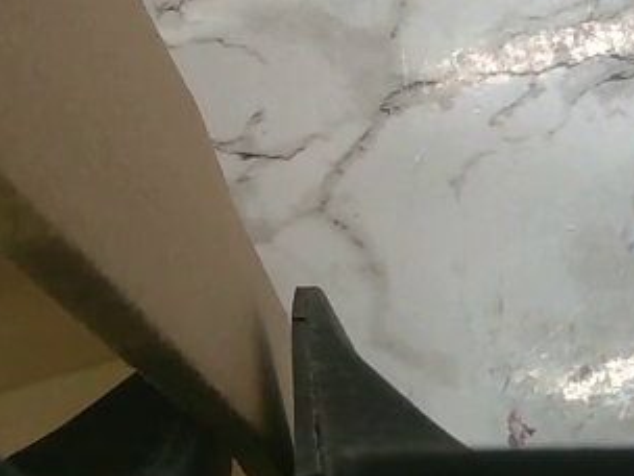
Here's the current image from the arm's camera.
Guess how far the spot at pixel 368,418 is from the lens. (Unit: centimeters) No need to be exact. Roughly 9 cm
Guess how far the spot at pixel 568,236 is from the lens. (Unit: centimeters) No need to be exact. Roughly 21 cm
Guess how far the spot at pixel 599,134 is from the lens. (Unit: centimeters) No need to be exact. Roughly 20 cm
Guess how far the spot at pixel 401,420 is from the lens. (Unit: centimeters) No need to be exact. Roughly 9 cm
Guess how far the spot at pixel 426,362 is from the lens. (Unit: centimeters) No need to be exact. Roughly 21 cm
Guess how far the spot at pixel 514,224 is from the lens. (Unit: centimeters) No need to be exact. Roughly 21 cm
